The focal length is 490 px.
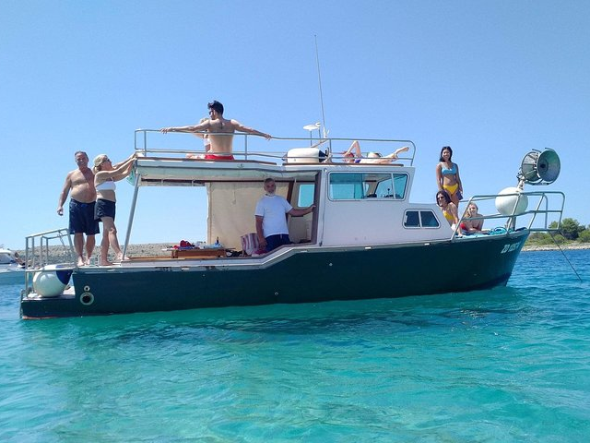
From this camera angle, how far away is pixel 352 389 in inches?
177

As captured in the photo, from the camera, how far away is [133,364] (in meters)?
5.76

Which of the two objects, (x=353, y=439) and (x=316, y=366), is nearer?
(x=353, y=439)

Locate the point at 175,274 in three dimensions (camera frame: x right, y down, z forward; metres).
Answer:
(-2.11, 0.94, 8.69)

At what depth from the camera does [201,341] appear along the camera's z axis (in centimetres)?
673

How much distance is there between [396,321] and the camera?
25.1 ft

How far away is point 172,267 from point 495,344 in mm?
5380

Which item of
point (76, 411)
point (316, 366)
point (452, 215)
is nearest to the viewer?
point (76, 411)

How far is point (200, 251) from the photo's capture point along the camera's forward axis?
9886mm

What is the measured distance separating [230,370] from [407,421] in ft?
7.17

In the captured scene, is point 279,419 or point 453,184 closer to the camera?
point 279,419

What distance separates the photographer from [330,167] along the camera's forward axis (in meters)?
9.56

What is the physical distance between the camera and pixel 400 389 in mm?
4424

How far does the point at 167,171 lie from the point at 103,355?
142 inches

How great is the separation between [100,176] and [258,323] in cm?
389

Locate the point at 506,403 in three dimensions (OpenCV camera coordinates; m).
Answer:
(1.73, 1.49, 4.01)

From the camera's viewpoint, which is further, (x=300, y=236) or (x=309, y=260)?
(x=300, y=236)

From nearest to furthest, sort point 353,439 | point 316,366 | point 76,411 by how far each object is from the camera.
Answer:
point 353,439 → point 76,411 → point 316,366

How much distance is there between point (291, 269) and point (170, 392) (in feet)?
14.7

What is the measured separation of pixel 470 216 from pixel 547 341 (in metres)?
4.94

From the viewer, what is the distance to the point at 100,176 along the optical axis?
8.77 meters

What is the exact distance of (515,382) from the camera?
14.8ft

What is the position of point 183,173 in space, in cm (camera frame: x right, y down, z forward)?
(-203, -87, 897)
